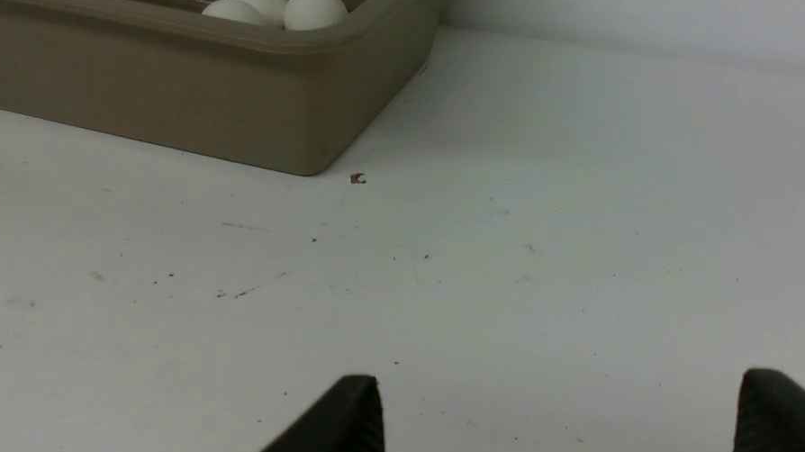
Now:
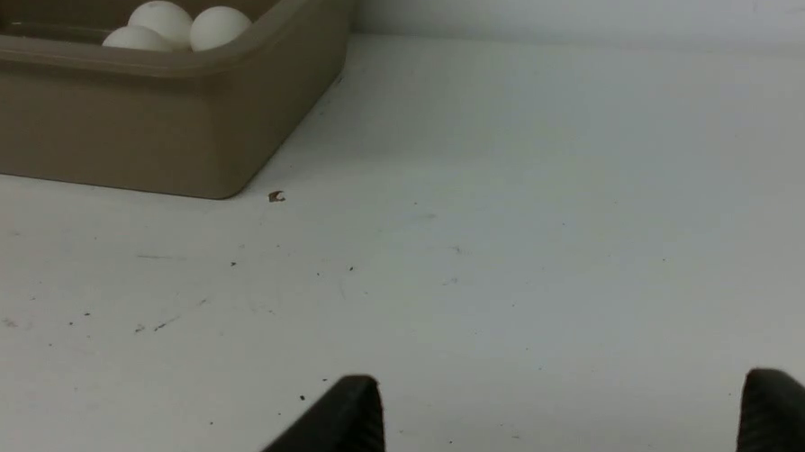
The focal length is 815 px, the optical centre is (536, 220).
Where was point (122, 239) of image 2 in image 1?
[208, 205]
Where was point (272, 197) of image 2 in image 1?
[353, 179]
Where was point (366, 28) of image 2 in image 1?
[454, 22]
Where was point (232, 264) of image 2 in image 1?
[311, 240]
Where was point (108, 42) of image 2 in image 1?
[207, 12]
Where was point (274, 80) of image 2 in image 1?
[367, 65]
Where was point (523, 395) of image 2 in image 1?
[588, 401]
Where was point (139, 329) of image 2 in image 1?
[219, 294]
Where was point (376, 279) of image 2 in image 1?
[449, 270]
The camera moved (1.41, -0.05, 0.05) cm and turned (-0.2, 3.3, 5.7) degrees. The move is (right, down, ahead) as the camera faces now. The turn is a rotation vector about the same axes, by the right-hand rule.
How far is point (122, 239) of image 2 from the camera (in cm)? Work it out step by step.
Match in image 1: (208, 205)
Lens distortion: small
Without the rotation = (208, 205) rotated by (0.2, -3.3, -5.7) degrees = (152, 238)
Parallax in x = 152 - 122 = 30 px
Pixels from centre = 152 - 536 = -384 px
Depth = (focal length * move right - pixels from centre * move ahead) / parallax = (815 * 1.41 - (-384) * 0.05) / 30 = (1149.15 - (-19.2)) / 30 = 1168.35 / 30 = 38.9 cm
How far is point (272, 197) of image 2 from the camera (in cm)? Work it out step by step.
Match in image 1: (353, 179)
Lens distortion: small
Without the rotation = (353, 179) rotated by (0.2, -3.3, -5.7) degrees = (300, 197)
Parallax in x = 300 - 272 = 28 px
Pixels from centre = 300 - 536 = -236 px
Depth = (focal length * move right - pixels from centre * move ahead) / parallax = (815 * 1.41 - (-236) * 0.05) / 28 = (1149.15 - (-11.8)) / 28 = 1160.95 / 28 = 41.5 cm
